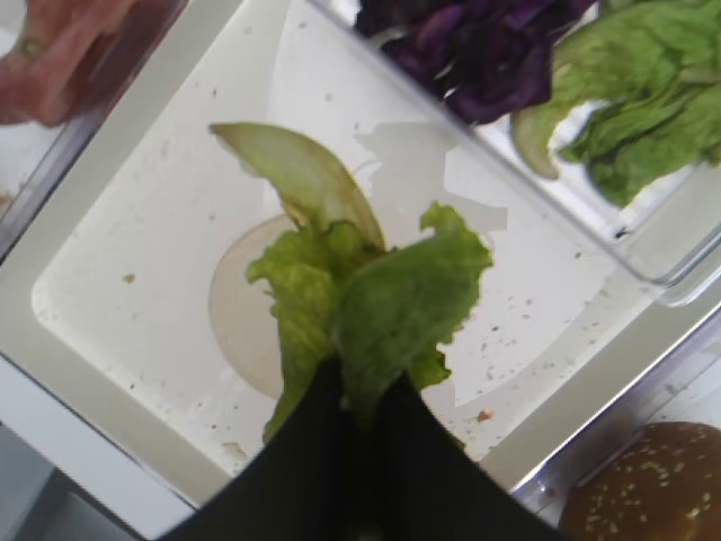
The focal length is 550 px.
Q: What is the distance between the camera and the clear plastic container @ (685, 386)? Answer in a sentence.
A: In this image, the depth of the clear plastic container @ (685, 386) is roughly 270 mm.
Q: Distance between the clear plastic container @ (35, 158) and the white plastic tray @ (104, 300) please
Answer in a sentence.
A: The straight-line distance between the clear plastic container @ (35, 158) and the white plastic tray @ (104, 300) is 76 mm.
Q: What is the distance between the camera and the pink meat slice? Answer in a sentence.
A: The pink meat slice has a depth from the camera of 208 mm.
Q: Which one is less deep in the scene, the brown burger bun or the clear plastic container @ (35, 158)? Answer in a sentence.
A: In the depth comparison of the brown burger bun and the clear plastic container @ (35, 158), the closer one is the brown burger bun.
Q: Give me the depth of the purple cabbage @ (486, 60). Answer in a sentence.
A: Measured from the camera, the purple cabbage @ (486, 60) is 224 mm away.
